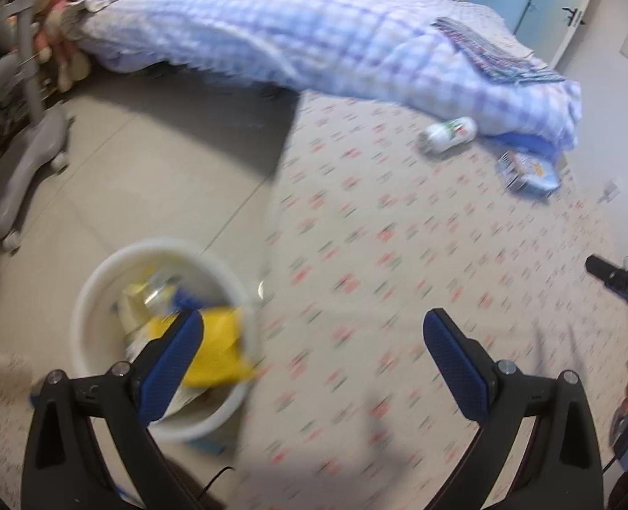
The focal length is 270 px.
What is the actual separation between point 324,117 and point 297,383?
308 mm

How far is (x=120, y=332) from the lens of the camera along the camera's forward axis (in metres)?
0.254

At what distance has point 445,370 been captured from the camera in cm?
8.7

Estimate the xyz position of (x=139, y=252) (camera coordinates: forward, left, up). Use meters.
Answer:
(0.225, 0.170, -0.001)

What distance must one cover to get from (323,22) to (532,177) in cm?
42.9

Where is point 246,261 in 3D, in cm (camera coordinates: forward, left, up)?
(55.8, 14.3, -1.5)

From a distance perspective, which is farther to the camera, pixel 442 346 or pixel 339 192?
pixel 339 192

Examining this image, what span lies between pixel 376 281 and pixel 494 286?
0.140 m

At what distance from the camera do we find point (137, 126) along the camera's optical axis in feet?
2.235

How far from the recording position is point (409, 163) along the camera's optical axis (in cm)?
29.4

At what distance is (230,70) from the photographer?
482mm

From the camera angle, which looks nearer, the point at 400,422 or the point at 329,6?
the point at 400,422

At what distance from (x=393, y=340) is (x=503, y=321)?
134mm

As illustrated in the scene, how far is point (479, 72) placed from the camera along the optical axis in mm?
280

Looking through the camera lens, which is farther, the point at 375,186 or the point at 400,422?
the point at 375,186

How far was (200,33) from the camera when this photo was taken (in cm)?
41.3

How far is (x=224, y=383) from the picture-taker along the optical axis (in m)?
0.191
